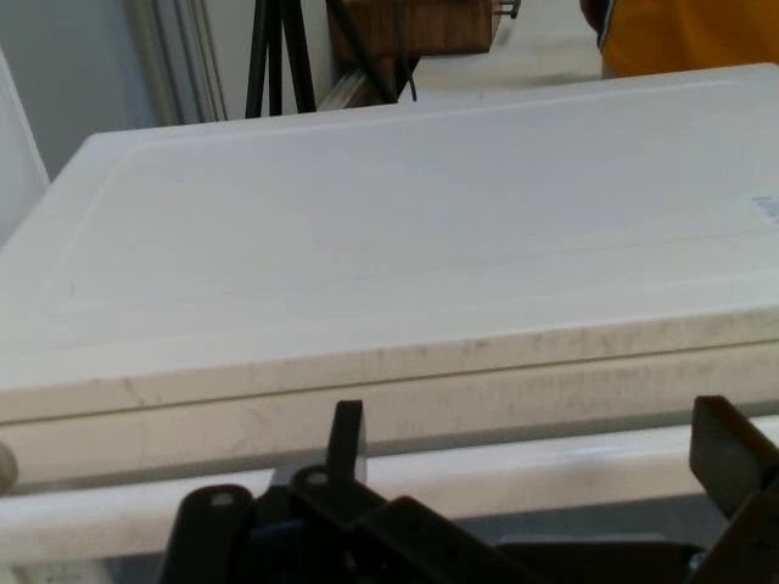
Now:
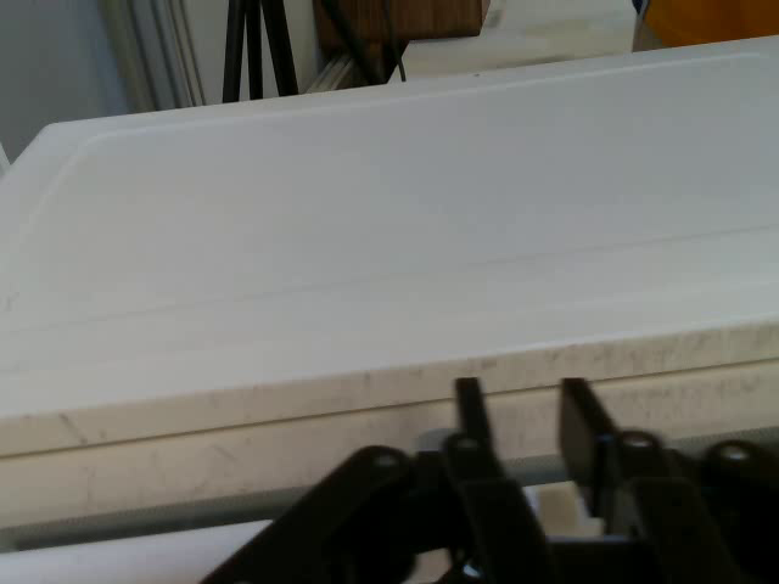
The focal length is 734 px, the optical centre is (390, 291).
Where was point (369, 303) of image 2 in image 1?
[382, 294]
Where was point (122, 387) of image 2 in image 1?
[175, 358]
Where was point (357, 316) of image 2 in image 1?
[371, 305]
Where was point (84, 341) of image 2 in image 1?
[140, 321]
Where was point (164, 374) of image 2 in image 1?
[210, 348]
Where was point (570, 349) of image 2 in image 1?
[551, 334]
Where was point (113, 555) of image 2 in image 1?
[170, 492]
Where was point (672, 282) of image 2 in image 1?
[641, 280]
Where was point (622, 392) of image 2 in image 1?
[596, 371]
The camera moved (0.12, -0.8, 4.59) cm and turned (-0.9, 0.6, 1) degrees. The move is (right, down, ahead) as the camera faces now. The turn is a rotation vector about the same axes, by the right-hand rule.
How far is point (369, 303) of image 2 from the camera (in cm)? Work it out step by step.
Same point in image 1: (382, 294)
Lens distortion: small
With the camera's turn undone = (382, 294) rotated by (0.9, -0.6, -1) degrees = (374, 283)
Parallax in y = 283 − 303 = -20 px
Pixels from centre = 283 − 291 = -8 px
Depth = (focal length × move down − pixels from centre × move ahead) ÷ parallax = (734 × (-0.8) − (-8) × 4.59) ÷ (-20) = (-587.2 − (-36.72)) ÷ (-20) = -550.48 ÷ (-20) = 27.5 cm
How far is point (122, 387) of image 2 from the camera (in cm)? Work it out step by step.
Same point in image 1: (175, 358)
Lens distortion: small
With the camera's turn undone = (175, 358) rotated by (0.9, -0.6, -1) degrees = (168, 350)
Parallax in x = 168 − 122 = 46 px
Pixels from centre = 168 − 390 = -222 px
Depth = (focal length × move right − pixels from centre × move ahead) ÷ parallax = (734 × 0.12 − (-222) × 4.59) ÷ 46 = (88.08 − (-1018.98)) ÷ 46 = 1107.06 ÷ 46 = 24.1 cm
